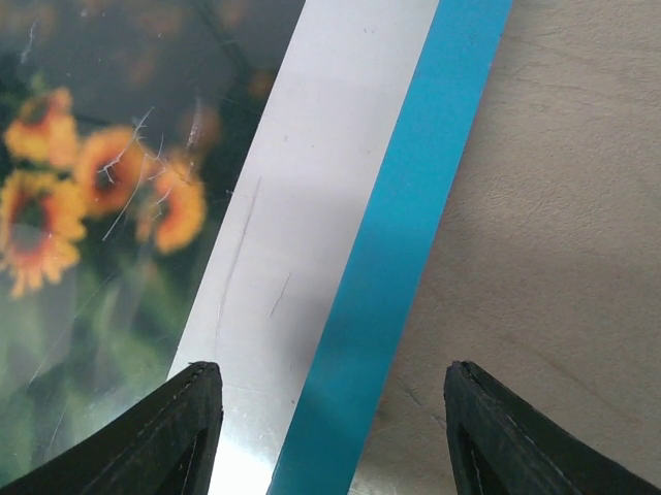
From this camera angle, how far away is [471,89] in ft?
0.359

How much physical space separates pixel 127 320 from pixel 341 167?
0.291 feet

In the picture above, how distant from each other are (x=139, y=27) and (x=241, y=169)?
0.240ft

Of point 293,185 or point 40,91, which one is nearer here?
point 293,185

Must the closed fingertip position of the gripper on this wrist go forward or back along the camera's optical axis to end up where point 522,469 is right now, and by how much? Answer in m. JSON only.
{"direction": "back", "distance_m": 0.037}

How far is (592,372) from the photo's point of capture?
0.364ft

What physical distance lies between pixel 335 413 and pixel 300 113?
0.304ft

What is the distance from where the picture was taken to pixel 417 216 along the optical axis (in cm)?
10.8

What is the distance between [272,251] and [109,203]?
0.064m

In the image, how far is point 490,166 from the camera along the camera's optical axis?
12.4cm

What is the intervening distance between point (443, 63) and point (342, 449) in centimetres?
10.7

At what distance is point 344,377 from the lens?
0.105m

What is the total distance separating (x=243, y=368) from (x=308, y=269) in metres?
0.037

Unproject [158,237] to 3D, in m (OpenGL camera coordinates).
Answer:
(-0.059, 0.003, -0.138)

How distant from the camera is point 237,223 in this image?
134mm

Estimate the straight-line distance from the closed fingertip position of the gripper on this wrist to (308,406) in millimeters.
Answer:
15

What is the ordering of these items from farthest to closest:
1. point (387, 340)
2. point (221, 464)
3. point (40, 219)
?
point (40, 219)
point (221, 464)
point (387, 340)

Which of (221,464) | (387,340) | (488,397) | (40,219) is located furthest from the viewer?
(40,219)

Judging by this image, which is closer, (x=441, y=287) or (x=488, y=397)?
(x=488, y=397)

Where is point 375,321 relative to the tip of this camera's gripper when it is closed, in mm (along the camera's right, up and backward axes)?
(11, 13, -10)

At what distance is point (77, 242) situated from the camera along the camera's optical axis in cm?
14.5

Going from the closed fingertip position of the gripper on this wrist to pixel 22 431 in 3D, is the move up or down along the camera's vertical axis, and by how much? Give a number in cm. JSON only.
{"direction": "down", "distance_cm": 3.2}

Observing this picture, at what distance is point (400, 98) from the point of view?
12.8cm

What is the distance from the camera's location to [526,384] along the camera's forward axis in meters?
0.113

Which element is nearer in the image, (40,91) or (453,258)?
(453,258)

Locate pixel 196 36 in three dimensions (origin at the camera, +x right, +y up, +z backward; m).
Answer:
(-0.049, 0.076, -0.146)

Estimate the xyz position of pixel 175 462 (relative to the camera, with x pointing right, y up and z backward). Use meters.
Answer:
(-0.027, -0.038, -0.071)
